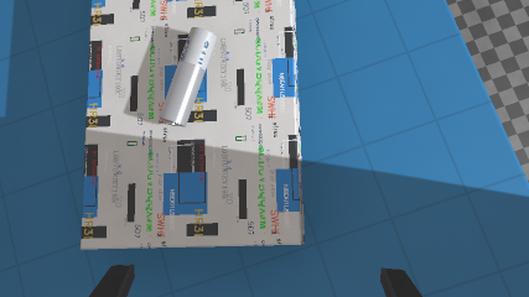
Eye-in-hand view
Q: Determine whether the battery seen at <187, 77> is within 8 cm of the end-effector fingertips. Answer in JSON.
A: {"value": false}
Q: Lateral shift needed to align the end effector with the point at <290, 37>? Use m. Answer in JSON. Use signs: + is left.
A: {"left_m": -0.016}
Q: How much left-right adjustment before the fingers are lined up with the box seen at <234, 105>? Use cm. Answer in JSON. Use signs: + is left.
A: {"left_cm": 1.3}
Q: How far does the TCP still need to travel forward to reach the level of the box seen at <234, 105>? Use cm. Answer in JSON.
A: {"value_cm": 13.8}
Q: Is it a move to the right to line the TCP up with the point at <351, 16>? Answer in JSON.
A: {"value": true}
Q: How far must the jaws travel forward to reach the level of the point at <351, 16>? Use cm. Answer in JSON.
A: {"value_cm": 19.0}
